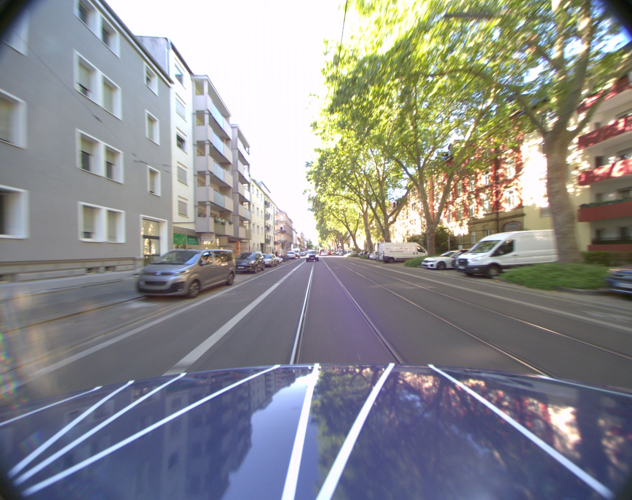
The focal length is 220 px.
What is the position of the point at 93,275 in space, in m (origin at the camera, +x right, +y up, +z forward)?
(-11.16, -1.13, 11.05)

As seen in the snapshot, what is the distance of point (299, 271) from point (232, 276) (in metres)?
7.09

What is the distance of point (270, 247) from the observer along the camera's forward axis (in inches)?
2055

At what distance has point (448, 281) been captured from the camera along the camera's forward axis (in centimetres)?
1152

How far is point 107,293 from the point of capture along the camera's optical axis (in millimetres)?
9233

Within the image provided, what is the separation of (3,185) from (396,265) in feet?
80.4

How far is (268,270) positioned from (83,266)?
40.0 ft

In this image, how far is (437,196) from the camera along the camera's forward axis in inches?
1519

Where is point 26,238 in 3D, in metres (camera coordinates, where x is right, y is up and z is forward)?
(-10.84, 0.54, 8.26)

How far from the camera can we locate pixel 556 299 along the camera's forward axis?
7.47 meters

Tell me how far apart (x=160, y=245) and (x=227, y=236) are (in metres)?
9.64

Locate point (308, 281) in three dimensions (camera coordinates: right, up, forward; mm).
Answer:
(-481, -1608, 12187)

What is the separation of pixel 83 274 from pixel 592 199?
3317cm

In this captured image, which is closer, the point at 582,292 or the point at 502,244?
the point at 582,292

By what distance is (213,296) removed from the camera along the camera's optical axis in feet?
30.8

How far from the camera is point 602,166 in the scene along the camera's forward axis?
56.3ft

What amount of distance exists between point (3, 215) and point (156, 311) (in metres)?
7.42

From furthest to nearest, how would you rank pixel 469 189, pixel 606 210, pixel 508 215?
pixel 469 189, pixel 508 215, pixel 606 210

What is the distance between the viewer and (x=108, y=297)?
8.63m

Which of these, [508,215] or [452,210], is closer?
[508,215]

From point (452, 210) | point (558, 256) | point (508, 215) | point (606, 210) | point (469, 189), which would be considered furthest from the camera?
point (452, 210)

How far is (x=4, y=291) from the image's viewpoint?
7.72m

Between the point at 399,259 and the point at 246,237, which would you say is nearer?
the point at 399,259
